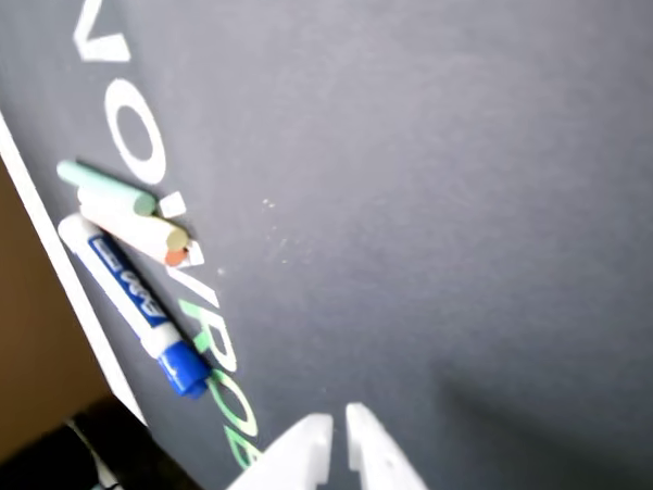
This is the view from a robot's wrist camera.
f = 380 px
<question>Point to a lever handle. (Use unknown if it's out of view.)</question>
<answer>unknown</answer>
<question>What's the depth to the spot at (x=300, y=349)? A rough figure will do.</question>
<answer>13cm.</answer>
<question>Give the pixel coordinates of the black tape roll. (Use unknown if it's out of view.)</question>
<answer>unknown</answer>
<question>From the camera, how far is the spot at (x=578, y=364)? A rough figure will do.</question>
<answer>7cm.</answer>
